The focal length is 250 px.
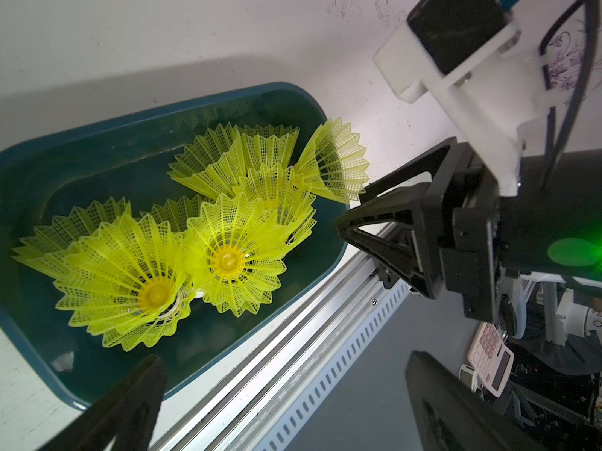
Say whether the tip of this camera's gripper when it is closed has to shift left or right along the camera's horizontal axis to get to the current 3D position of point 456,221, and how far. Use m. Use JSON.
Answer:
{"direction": "right", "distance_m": 0.079}

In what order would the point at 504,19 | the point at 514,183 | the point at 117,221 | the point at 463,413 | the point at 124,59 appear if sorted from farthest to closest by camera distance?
the point at 124,59 > the point at 117,221 > the point at 514,183 > the point at 504,19 > the point at 463,413

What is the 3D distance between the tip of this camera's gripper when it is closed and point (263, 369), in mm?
222

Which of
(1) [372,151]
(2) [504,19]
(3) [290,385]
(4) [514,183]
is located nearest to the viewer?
(2) [504,19]

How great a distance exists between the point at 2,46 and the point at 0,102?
0.03 meters

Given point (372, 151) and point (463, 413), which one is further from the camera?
point (372, 151)

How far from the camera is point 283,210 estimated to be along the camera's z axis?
0.21 meters

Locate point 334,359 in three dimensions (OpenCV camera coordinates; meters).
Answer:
(0.045, 0.172, 0.353)

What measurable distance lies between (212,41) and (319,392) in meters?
0.40

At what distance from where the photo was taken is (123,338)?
15.3cm

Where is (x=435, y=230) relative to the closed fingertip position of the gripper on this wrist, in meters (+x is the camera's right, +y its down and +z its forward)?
(0.075, -0.047, 0.041)

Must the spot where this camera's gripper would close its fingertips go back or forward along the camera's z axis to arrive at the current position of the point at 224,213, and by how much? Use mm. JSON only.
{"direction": "forward", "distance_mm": 72}

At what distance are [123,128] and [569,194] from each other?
0.23 m

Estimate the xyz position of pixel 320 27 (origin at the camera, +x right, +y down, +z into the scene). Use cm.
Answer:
(2.1, -21.4, 29.0)

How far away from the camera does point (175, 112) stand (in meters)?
0.15

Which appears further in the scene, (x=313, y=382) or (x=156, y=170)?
(x=313, y=382)

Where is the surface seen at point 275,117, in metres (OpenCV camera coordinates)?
(-0.024, -0.092, 0.227)

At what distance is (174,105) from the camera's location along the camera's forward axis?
152 millimetres

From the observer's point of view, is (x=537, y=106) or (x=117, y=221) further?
(x=117, y=221)

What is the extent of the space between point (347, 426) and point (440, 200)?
0.39 metres

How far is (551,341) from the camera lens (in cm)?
106.2

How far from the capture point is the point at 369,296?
1.259ft

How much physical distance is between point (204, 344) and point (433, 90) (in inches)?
8.44

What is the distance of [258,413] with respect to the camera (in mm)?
288

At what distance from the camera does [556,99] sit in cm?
11.6

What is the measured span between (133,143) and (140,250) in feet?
0.24

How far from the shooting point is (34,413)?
17.4 cm
